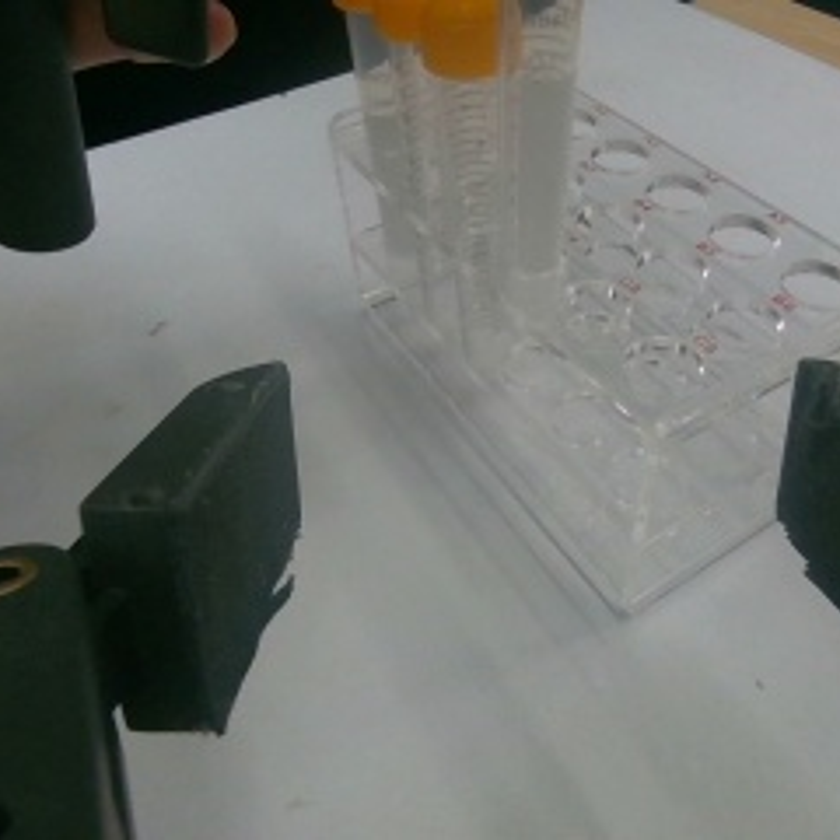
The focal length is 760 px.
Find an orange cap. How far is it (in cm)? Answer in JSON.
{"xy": [467, 47], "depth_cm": 15.8}
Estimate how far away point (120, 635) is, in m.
0.07
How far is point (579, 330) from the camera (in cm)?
17.0
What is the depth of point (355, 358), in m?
0.26
